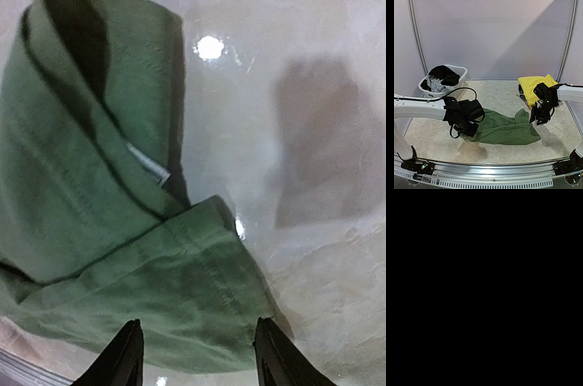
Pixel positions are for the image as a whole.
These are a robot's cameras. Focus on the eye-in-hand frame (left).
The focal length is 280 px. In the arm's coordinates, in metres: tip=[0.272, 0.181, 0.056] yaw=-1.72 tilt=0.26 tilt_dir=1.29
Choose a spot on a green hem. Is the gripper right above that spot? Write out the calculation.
Green hem: pixel (179, 298)
Spot straight below the gripper: (219, 267)
Gap right in the picture ≈ -0.019 m
Gap up in the picture ≈ -0.017 m
Picture right, in the arm's axes = (cos(yaw), sin(yaw)) = (cos(-1.72), sin(-1.72)) = (-0.149, -0.989)
Picture up, in the arm's axes = (-sin(yaw), cos(yaw)) = (0.989, -0.149)
Move = gap right · picture right + gap up · picture up = -0.019 · (-0.149, -0.989) + (-0.017) · (0.989, -0.149) = (-0.014, 0.021) m
Target = tip + move = (0.272, 0.181) + (-0.014, 0.021) = (0.258, 0.202) m
Length of the move = √((-0.014)² + 0.021²) = 0.025 m
Lined up (within 0.02 m)? 0.025 ≥ 0.02, so no
